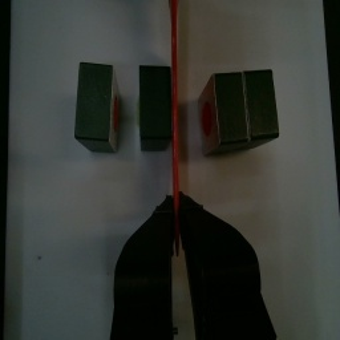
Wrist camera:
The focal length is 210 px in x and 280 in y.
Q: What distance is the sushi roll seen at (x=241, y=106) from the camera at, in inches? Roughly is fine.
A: Approx. 5 inches
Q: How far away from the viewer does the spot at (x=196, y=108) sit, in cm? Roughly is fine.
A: Approx. 17 centimeters
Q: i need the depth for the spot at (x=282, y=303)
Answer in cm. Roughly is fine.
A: Approx. 16 centimeters
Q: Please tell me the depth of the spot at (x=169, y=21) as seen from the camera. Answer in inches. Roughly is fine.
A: Approx. 7 inches
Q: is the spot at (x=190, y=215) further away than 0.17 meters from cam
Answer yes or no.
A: No
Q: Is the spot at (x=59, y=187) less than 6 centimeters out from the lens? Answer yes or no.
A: No
